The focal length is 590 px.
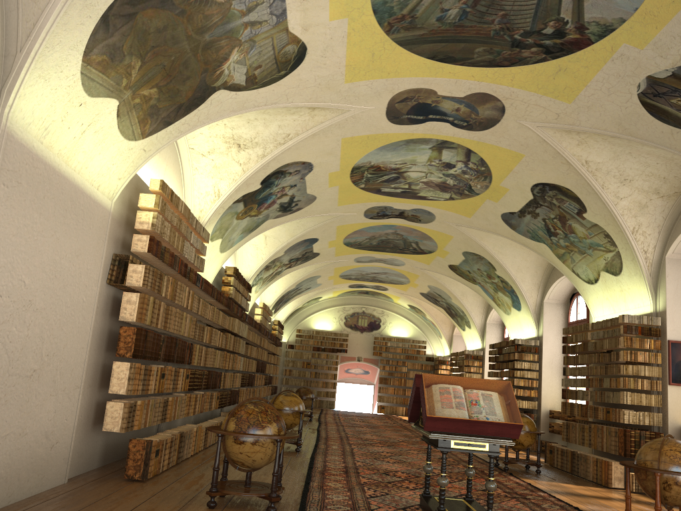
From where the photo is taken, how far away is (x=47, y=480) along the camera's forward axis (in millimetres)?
7843

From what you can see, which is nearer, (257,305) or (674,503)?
(674,503)

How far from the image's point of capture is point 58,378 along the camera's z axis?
7.88 meters

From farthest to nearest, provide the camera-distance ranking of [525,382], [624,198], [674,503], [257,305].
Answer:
[257,305]
[525,382]
[624,198]
[674,503]

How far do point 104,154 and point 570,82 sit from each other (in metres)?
7.85

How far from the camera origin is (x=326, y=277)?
102 ft

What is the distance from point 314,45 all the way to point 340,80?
4.55 ft

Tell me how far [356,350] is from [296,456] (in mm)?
25231

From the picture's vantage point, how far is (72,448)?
337 inches

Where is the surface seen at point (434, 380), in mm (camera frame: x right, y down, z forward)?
(1299, 1559, 8142)

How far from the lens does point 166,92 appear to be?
28.3 ft

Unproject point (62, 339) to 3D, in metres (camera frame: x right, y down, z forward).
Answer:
(-3.73, 0.97, 7.90)

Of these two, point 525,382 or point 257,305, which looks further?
point 257,305

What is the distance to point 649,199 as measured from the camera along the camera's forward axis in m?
13.2

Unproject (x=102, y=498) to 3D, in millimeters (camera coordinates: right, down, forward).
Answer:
(-3103, 3010, 7697)

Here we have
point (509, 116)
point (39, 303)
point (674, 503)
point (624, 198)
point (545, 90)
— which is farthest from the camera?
point (624, 198)

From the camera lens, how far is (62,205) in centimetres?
758

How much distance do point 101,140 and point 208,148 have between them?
486cm

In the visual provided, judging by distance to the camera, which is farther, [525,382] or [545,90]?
[525,382]

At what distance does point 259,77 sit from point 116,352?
5.02 metres

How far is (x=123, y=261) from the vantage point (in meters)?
10.1

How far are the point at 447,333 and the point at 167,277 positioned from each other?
93.4 feet

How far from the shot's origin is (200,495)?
839 cm
